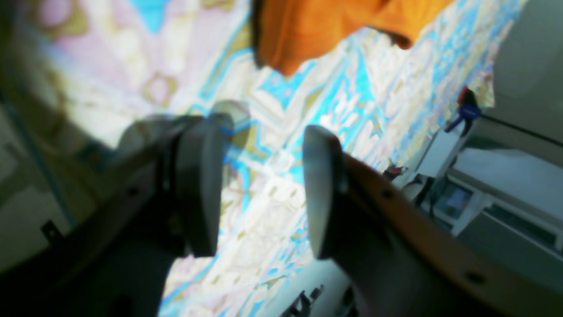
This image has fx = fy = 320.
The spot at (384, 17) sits 181 millimeters from the camera.
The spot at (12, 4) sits 62 millimeters from the camera.
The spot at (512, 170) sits 3217 millimeters from the camera.
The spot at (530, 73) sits 668 millimeters from the camera.
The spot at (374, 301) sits 79 millimeters from the camera.
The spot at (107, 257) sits 58 millimeters from the camera.
